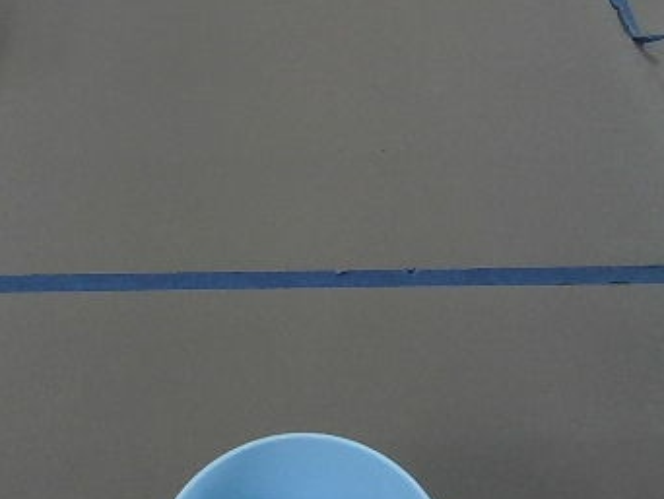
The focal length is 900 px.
What is the distance between the camera and point (261, 480)?
254 mm
Looking at this photo, is point (59, 276) or point (468, 430) farther from where the picture was taken?
Point (59, 276)
Guess how far point (53, 270) is from the lens.
399 mm
For this image, determine the depth of point (565, 179).
434 mm
What's the length of the vector from point (59, 276) to point (53, 270)?
4 mm
What is the distance between the camera and point (606, 0)?
531 mm
How much distance separates the camera from point (610, 233)?
411 mm
how far point (565, 179) from point (468, 430)
148 mm
